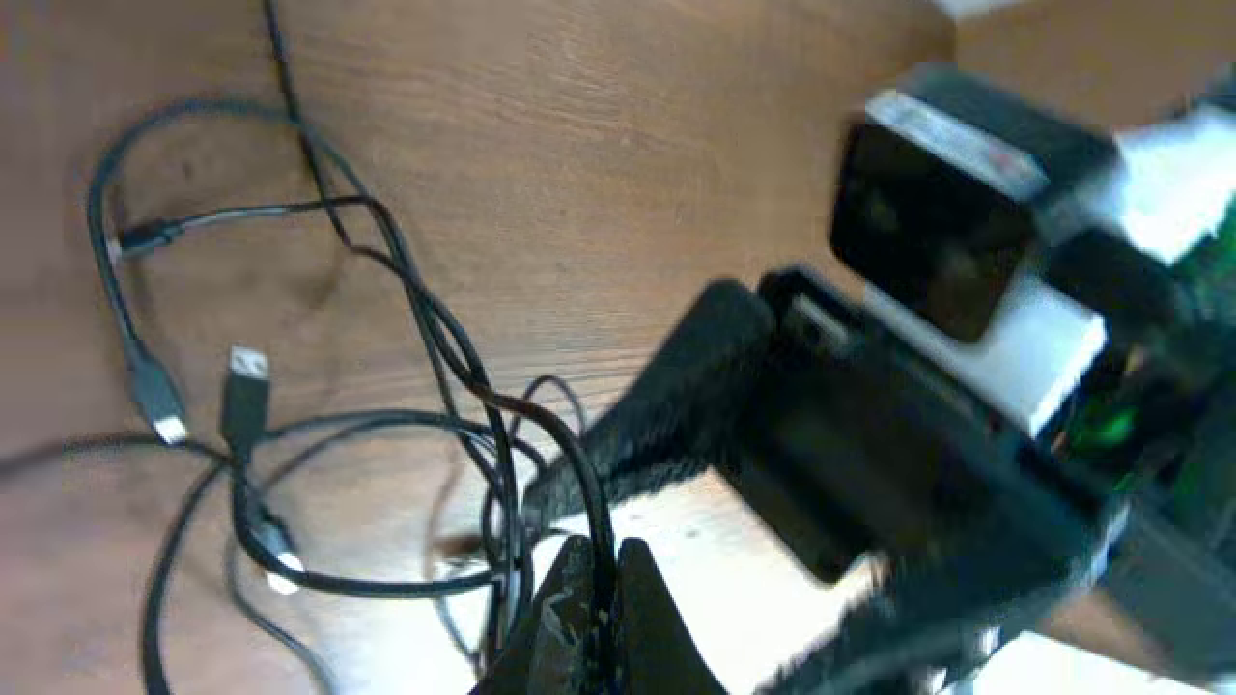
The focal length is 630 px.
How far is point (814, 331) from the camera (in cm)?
18.0
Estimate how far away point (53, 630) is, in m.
0.220
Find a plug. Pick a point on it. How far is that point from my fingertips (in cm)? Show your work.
Where the fingertips would meet: at (612, 571), depth: about 9.5 cm
Plug: at (151, 387), depth: about 23.8 cm
Ahead = object depth - fingertip depth = 23.8 - 9.5 = 14.3 cm
Right of the fingertips: about -17.8 cm
Down from the fingertips: about -1.9 cm
Distance = sqrt(ahead^2 + right^2 + down^2) = sqrt(14.3^2 + (-17.8)^2 + (-1.9)^2) = 22.9 cm
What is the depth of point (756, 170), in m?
0.518
